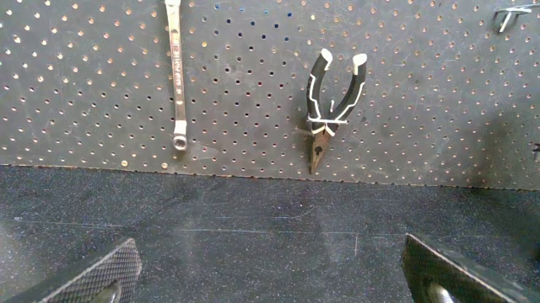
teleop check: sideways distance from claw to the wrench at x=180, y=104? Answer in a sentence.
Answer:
The horizontal offset in the image from the tool tip to the wrench at x=180, y=104 is 11.5cm left.
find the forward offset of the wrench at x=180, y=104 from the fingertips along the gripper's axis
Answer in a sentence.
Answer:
The remaining forward travel before the fingers are even with the wrench at x=180, y=104 is 23.8cm.
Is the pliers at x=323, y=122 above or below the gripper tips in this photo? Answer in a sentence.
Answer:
The pliers at x=323, y=122 appears above the gripper tips in the photo.
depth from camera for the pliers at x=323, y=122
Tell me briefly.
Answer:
The pliers at x=323, y=122 lie at roughly 31.2cm from the camera.
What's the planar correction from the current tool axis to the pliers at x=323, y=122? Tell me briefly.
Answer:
It's 5.3cm right and 3.5cm down.
